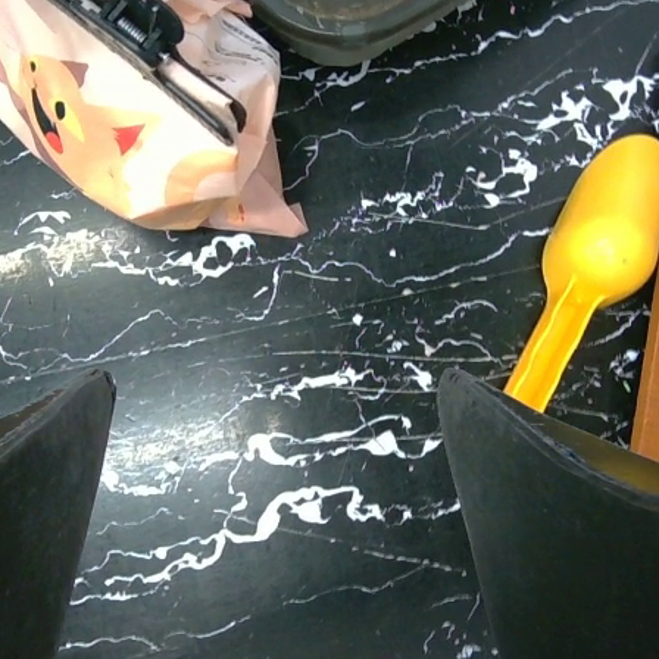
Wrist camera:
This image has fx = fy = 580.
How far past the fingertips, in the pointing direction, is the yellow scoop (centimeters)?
16.0cm
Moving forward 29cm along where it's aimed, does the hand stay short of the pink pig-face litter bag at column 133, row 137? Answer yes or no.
No
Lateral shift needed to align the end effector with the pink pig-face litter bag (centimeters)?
Left by 6.8cm
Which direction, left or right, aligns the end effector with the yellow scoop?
Right
